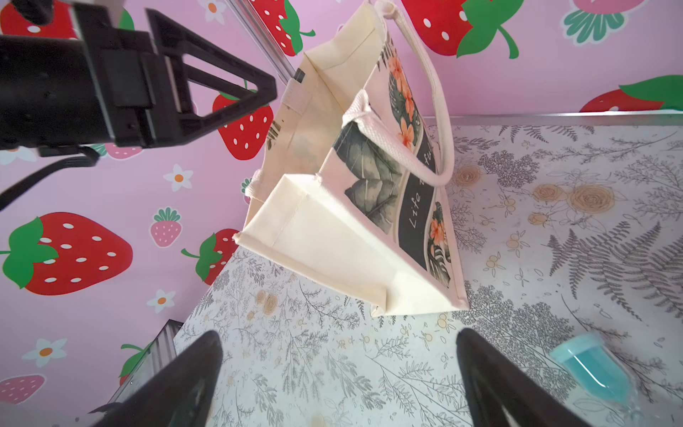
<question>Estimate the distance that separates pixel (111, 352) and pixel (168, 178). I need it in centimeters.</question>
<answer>Pixel (111, 352) and pixel (168, 178) sit about 43.5 cm from each other.</answer>
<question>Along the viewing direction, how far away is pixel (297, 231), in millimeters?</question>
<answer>Pixel (297, 231) sits 228 mm from the camera.</answer>
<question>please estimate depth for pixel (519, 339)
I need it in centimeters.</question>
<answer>Pixel (519, 339) appears at a camera distance of 26.2 cm.</answer>
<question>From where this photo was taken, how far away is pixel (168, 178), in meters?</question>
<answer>The depth of pixel (168, 178) is 0.597 m.</answer>
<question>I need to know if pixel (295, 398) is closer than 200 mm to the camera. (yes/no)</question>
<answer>No.</answer>
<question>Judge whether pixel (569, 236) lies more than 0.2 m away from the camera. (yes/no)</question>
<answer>Yes.</answer>
